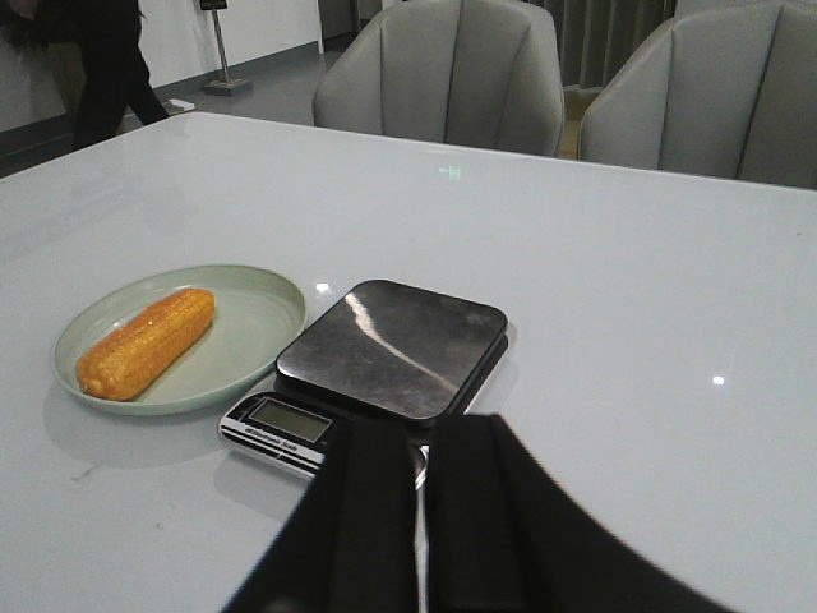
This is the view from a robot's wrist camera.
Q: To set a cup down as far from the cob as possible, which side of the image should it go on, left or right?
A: right
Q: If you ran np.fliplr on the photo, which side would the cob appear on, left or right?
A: right
